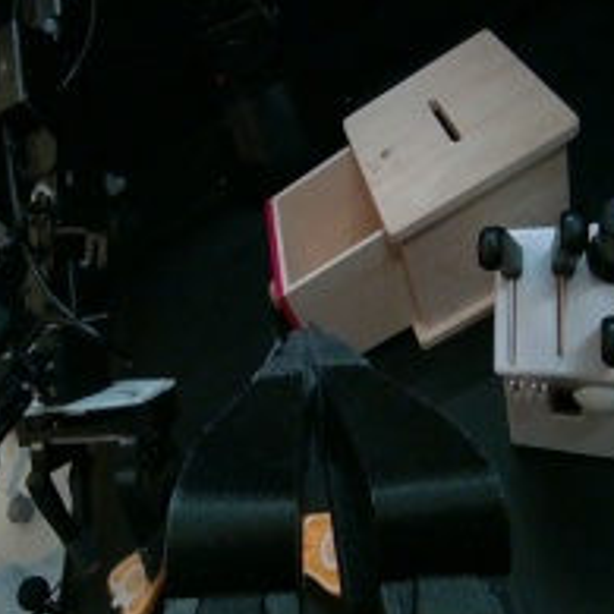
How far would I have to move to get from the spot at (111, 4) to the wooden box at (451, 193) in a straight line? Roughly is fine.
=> 56 cm.
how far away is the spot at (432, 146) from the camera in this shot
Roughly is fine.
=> 41 cm.
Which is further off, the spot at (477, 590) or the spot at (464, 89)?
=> The spot at (464, 89).
